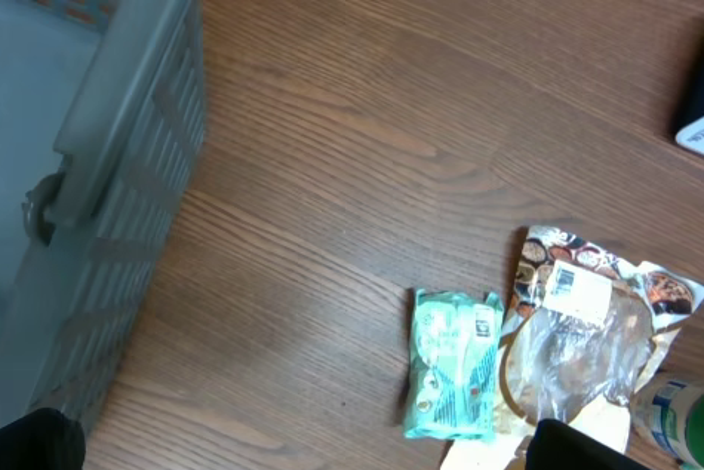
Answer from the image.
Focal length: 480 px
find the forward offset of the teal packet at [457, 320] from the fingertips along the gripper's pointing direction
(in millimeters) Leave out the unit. 261
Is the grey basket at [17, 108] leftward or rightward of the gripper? left
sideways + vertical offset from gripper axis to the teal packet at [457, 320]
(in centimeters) right by 12.8; down by 13.7
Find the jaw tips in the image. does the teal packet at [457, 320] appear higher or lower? higher
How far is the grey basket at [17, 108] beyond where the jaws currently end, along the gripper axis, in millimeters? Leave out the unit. 328
